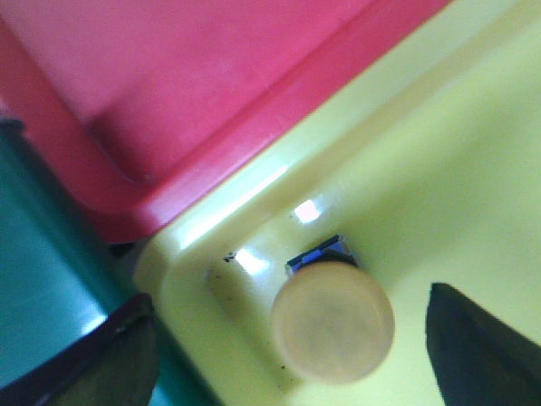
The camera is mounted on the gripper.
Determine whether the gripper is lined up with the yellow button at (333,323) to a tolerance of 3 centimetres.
Yes.

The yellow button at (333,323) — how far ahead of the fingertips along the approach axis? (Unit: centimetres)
1.7 centimetres.

